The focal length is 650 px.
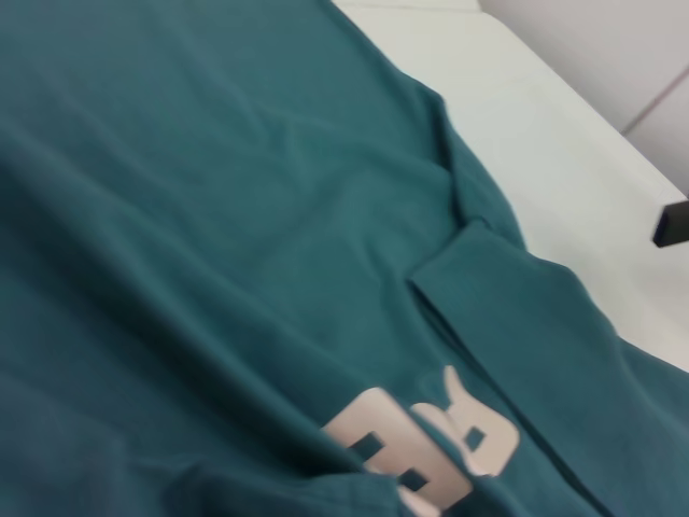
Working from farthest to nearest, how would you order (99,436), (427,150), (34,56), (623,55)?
(623,55), (427,150), (34,56), (99,436)

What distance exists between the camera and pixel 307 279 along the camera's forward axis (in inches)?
11.67

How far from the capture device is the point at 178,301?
0.761 ft

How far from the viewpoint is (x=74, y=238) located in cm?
22.9

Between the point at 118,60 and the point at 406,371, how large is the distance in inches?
8.24

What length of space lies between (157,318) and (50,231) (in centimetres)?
4.9

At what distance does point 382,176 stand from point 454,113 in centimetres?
15.4

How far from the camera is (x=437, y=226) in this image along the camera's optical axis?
0.38 meters

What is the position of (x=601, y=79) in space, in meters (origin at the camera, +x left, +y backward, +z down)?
(-0.283, -0.711, -0.198)

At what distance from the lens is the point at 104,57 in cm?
32.9

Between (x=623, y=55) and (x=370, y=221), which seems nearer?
(x=370, y=221)

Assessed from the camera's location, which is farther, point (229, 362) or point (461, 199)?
point (461, 199)

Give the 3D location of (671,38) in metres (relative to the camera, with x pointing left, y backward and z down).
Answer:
(-0.334, -0.662, -0.226)

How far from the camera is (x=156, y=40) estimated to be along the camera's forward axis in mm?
362

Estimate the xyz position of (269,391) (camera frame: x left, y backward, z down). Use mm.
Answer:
(24, -229, 45)

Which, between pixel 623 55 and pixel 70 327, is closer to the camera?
pixel 70 327

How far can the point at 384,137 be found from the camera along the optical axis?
0.42 metres

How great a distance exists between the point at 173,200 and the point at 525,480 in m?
0.19

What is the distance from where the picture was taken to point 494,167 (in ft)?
1.59

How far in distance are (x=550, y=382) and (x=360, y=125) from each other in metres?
0.19

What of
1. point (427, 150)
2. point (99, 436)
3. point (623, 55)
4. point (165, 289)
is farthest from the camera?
point (623, 55)

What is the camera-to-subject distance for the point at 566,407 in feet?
1.06

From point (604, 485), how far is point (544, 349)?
71 mm
